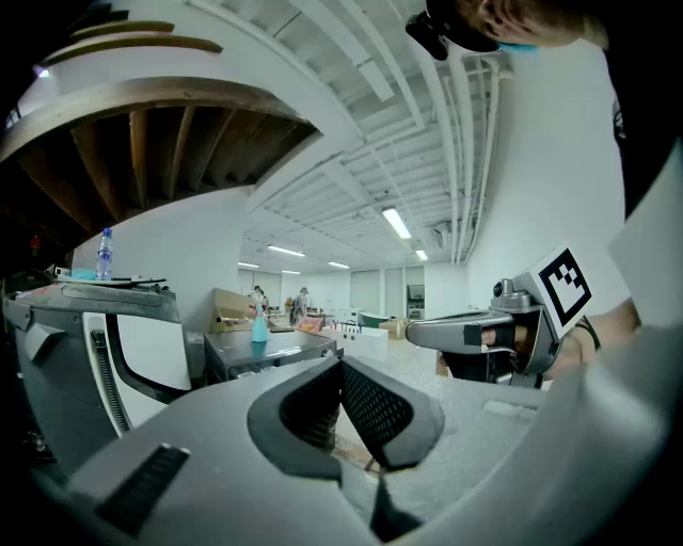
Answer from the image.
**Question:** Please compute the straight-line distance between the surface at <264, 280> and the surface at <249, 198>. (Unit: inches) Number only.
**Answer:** 163.5

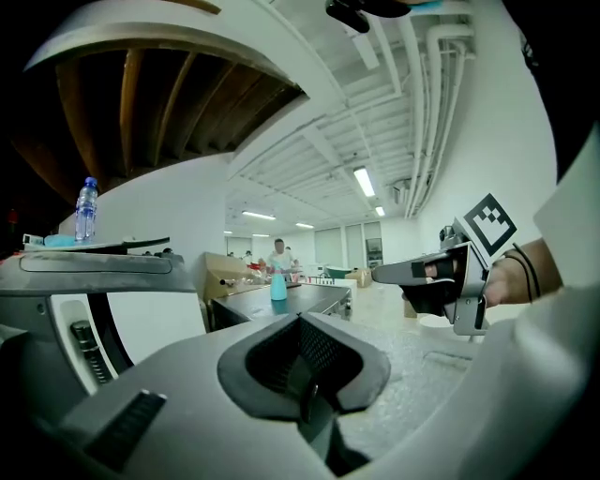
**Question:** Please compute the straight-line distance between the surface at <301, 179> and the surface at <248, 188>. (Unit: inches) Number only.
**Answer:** 49.1

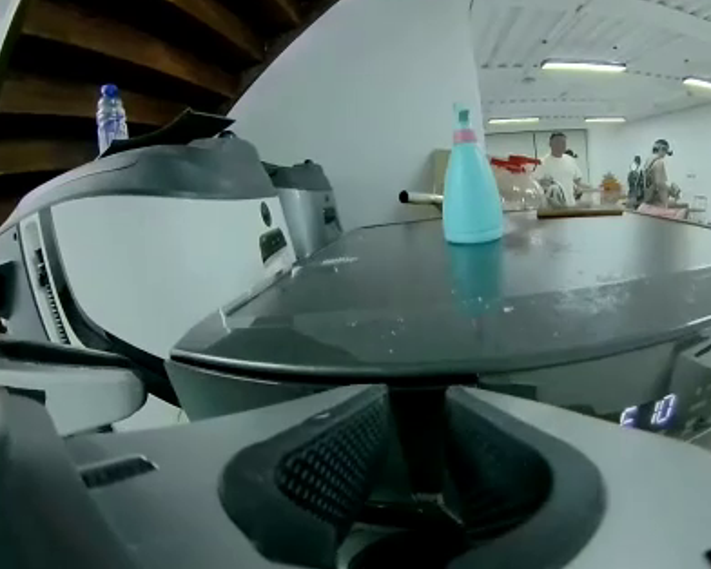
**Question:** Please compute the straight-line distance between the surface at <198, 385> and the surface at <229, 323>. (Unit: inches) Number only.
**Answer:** 2.1

